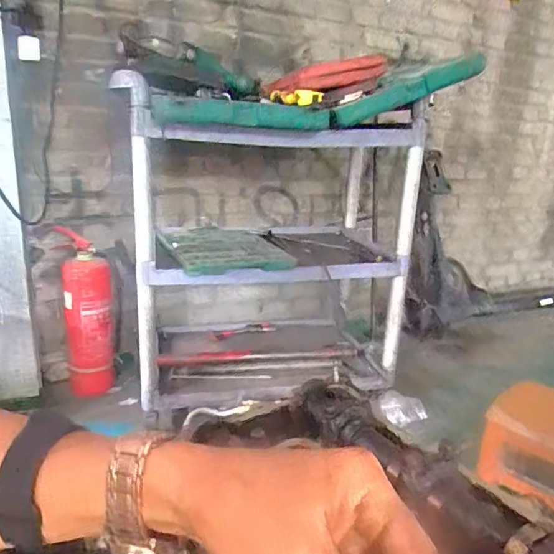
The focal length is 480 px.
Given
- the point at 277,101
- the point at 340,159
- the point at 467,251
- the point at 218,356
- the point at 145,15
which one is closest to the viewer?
the point at 277,101

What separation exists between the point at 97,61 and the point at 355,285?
3.907 ft

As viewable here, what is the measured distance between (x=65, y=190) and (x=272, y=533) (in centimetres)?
141.4

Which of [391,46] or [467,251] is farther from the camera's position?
[467,251]

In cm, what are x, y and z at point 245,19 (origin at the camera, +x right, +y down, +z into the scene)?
(-9.6, -79.0, 148.0)

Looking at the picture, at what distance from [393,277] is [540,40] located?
1.460m

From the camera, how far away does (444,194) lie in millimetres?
1858

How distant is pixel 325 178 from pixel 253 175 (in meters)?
0.298

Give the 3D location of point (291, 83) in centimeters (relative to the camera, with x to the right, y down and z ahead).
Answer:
(3.6, -49.4, 122.9)

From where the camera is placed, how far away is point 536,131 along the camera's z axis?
6.635 ft

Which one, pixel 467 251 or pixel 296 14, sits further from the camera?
pixel 467 251

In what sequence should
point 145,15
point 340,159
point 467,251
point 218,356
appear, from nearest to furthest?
point 218,356
point 145,15
point 340,159
point 467,251

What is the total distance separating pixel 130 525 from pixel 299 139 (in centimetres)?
98.6

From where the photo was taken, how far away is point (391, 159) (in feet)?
6.214

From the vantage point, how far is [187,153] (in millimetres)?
1380

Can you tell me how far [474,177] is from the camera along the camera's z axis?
6.747 ft

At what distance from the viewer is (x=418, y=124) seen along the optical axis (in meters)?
1.194

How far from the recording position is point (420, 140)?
1219 millimetres

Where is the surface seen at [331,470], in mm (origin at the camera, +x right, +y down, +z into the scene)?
(24, 85, 212)

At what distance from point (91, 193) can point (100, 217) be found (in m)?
0.079

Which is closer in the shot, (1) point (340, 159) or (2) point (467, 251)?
(1) point (340, 159)

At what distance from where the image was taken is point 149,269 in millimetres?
1128

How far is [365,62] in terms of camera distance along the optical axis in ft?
4.205
